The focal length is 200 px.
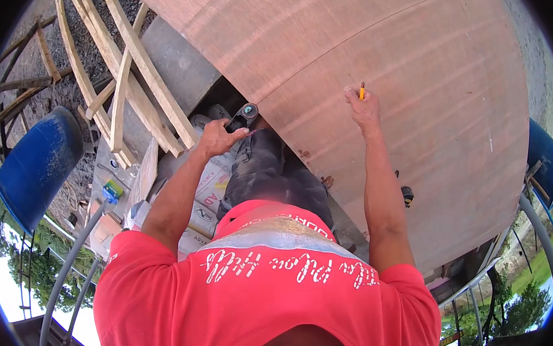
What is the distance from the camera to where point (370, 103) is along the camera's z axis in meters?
0.37

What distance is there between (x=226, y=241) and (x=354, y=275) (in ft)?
0.53

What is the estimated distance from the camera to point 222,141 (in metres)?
0.44

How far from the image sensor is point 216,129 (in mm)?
443

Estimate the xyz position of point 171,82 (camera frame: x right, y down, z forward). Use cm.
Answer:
(-36.2, -31.3, 55.6)

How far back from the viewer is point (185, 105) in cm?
60.8

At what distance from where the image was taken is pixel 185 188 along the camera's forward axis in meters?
0.37

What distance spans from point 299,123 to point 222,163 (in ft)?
1.07

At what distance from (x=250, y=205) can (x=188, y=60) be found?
502 millimetres

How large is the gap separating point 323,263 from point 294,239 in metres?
0.05

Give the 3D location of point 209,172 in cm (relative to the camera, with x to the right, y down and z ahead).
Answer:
(-25.4, -0.3, 71.9)

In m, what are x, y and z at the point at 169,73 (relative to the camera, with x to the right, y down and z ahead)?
(-0.362, -0.341, 0.534)

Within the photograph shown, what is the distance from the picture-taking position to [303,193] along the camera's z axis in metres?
0.53

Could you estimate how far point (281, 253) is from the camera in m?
0.21

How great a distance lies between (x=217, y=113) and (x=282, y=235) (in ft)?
2.66

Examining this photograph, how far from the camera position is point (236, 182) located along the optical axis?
1.810 feet

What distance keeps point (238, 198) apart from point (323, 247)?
1.005 ft

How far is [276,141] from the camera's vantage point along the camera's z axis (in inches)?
28.26
